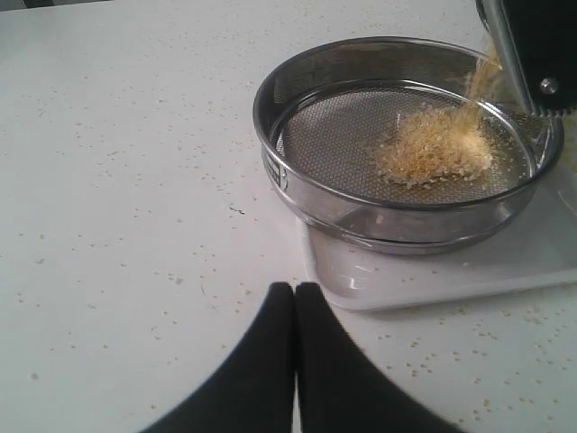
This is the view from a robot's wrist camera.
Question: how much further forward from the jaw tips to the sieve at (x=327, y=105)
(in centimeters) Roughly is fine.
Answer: 29 cm

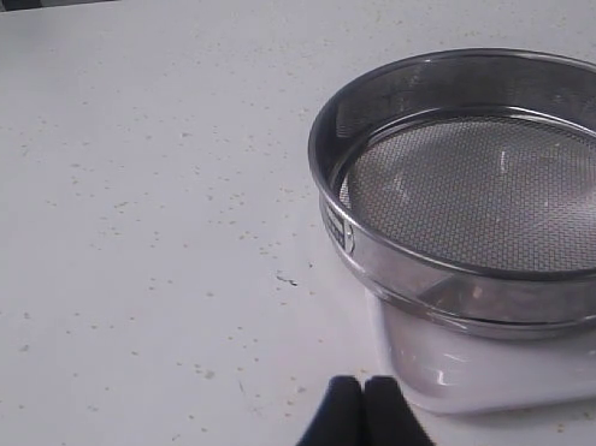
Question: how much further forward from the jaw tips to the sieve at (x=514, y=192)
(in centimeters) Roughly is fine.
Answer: 24 cm

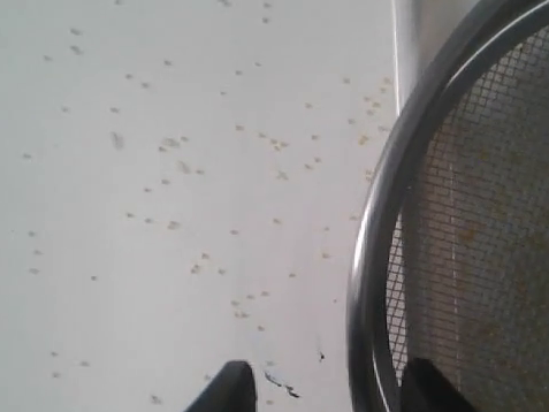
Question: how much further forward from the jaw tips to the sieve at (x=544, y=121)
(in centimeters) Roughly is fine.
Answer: 8 cm

